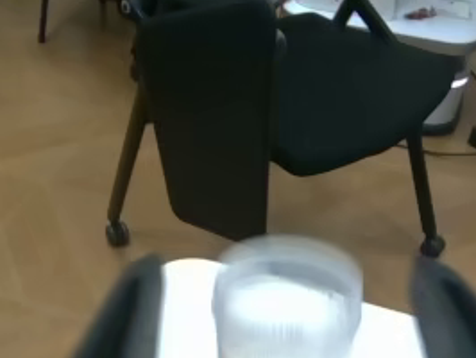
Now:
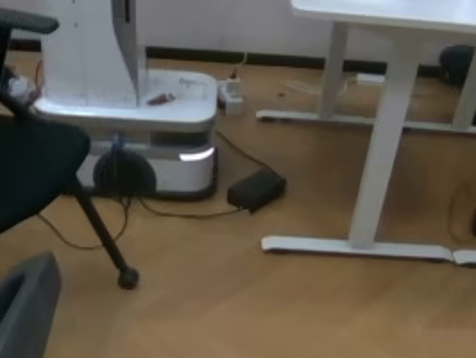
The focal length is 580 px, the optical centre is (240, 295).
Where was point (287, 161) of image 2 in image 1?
out of view
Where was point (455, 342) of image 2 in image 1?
out of view
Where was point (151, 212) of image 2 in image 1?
hidden
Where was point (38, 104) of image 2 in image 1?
[286, 5]
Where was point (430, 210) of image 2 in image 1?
out of view
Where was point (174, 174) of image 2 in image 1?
hidden
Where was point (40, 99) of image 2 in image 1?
out of view
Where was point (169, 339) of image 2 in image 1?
[387, 278]
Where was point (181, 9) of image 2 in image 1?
out of view
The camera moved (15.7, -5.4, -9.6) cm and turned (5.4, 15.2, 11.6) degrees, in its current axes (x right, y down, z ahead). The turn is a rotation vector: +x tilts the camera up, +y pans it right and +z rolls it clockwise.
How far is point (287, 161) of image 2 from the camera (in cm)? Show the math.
In image 1: out of view, so can't triangulate
Depth ≈ 221.9 cm
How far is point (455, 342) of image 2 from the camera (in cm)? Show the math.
In image 1: out of view, so can't triangulate
Depth ≈ 152.8 cm
